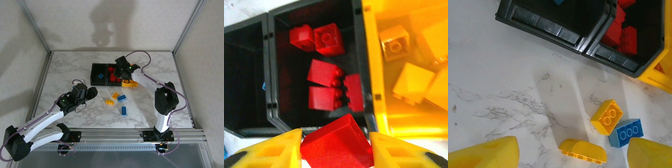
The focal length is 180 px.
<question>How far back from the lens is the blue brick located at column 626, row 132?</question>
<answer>29.4 cm.</answer>
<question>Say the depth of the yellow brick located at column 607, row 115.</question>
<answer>28.2 cm.</answer>
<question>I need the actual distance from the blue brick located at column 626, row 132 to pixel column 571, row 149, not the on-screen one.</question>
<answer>11.4 cm.</answer>
